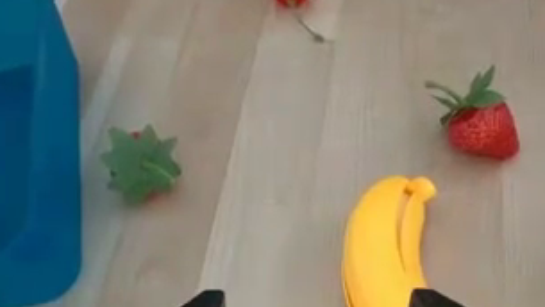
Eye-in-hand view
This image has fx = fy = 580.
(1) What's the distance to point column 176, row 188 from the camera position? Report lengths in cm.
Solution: 30 centimetres
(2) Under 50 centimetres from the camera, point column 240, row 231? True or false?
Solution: true
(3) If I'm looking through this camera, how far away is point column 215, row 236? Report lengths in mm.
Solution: 285 millimetres
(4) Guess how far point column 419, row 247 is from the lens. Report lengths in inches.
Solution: 10 inches
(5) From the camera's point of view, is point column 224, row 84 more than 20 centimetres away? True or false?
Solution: true
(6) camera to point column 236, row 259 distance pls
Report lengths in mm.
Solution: 276 millimetres
